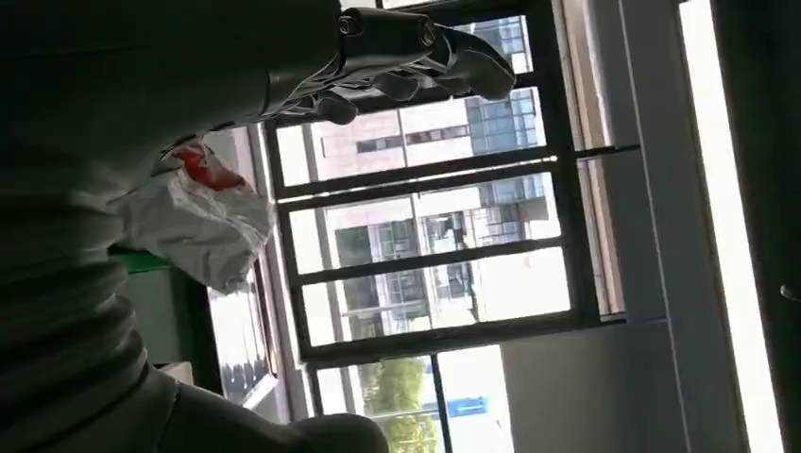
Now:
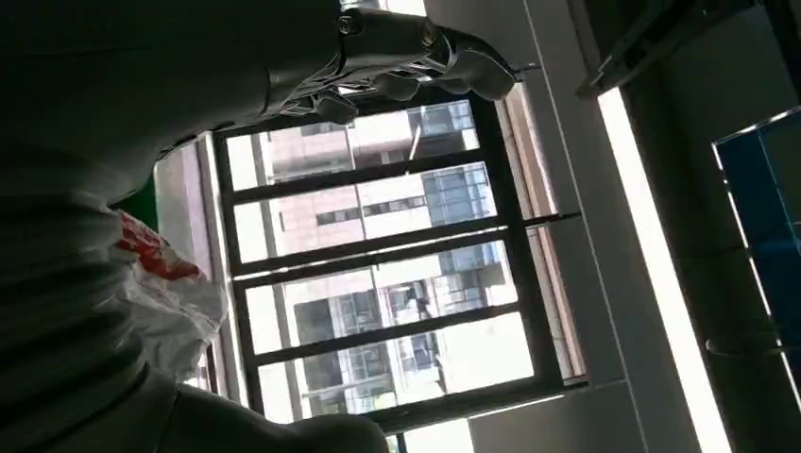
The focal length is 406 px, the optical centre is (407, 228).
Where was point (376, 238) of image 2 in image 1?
[417, 165]
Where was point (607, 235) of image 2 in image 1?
[666, 171]
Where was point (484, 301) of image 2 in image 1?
[522, 235]
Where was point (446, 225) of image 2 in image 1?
[488, 155]
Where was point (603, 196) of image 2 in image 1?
[666, 128]
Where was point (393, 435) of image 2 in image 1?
[426, 356]
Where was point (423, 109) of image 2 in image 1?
[472, 27]
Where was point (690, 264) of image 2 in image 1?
[757, 206]
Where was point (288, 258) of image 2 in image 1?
[330, 182]
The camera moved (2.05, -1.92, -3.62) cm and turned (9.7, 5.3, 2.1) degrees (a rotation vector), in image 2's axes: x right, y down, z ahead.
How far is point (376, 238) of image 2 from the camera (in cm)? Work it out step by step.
Match in image 1: (417, 165)
Lens distortion: small
Without the rotation = (417, 165) rotated by (-9.7, -5.3, -2.1) degrees = (378, 235)
Disparity in y = 235 - 238 = -3 px, too small to triangulate
Depth by eye ≈ 280.5 cm
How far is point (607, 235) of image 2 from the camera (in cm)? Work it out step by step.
Match in image 1: (666, 171)
Lens distortion: small
Without the rotation = (666, 171) rotated by (-9.7, -5.3, -2.1) degrees = (613, 233)
Disparity in x = 613 - 607 = 6 px, too small to triangulate
Depth by eye ≈ 243.5 cm
